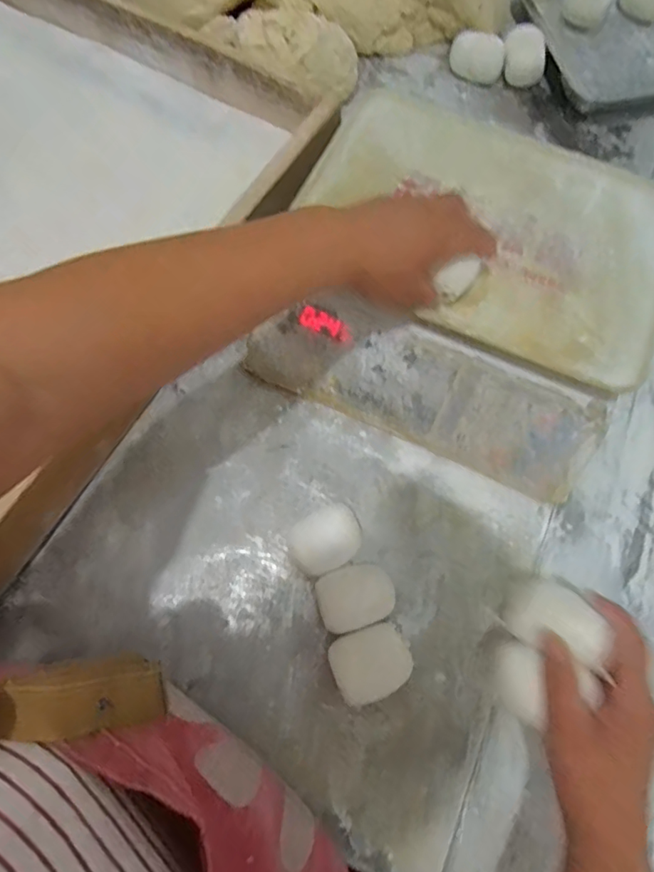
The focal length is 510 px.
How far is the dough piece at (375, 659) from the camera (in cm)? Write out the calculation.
Opposite edges: (334, 679), (411, 652)
Physical size: about 6.7 cm
Apparent size = sqrt((411 - 334)^2 + (679 - 652)^2) = 82 px
Distance from the camera = focal length * physical size / apparent size = 510 * 6.7 / 82 = 41.7 cm
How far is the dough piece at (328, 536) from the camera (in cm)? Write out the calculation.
Opposite edges: (292, 560), (357, 520)
Physical size: about 6.6 cm
Apparent size = sqrt((357 - 292)^2 + (560 - 520)^2) = 76 px
Distance from the camera = focal length * physical size / apparent size = 510 * 6.6 / 76 = 44.3 cm
